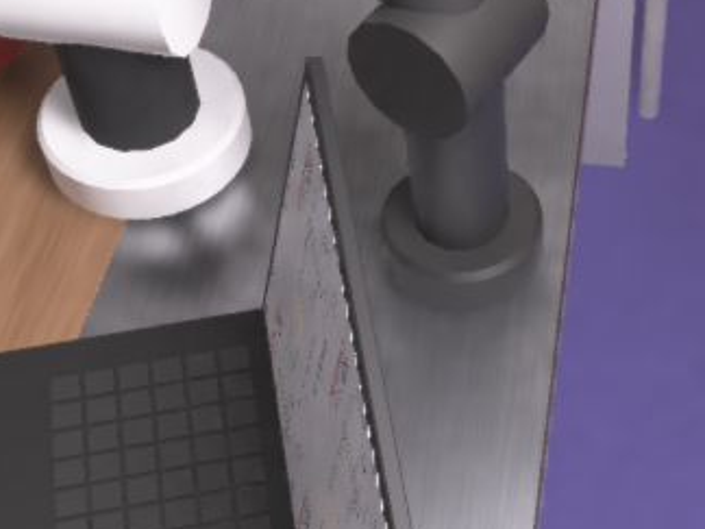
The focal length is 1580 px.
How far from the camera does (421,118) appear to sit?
2.686 feet

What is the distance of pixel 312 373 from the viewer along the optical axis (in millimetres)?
777

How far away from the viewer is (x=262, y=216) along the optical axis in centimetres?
99.2

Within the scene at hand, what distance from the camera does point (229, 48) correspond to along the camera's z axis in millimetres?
1089

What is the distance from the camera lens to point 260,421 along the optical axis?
2.890ft

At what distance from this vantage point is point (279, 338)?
2.852 ft
